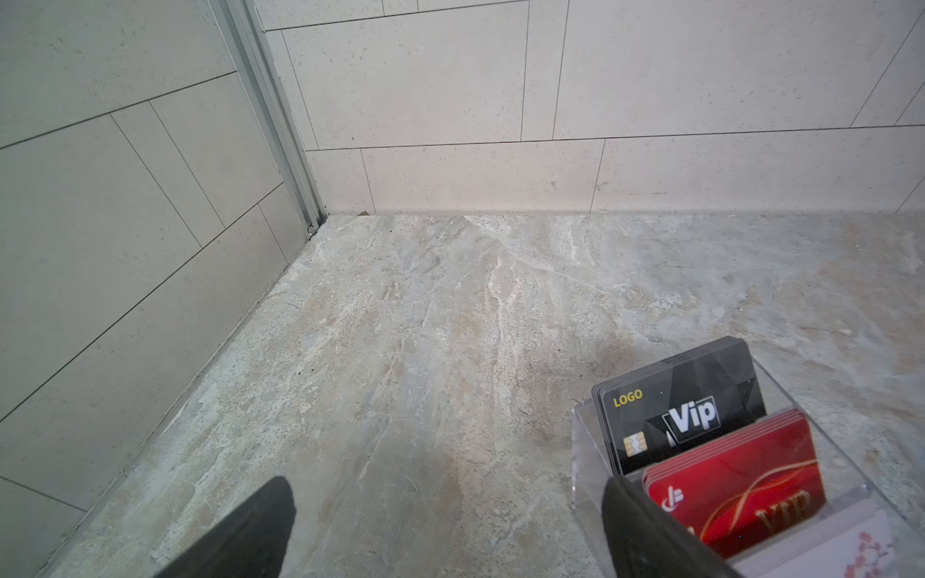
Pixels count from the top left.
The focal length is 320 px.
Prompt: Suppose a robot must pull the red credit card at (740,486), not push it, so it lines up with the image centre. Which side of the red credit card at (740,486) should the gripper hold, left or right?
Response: Left

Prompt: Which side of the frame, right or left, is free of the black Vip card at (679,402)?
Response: Left

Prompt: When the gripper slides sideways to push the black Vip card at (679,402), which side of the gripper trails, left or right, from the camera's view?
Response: Left

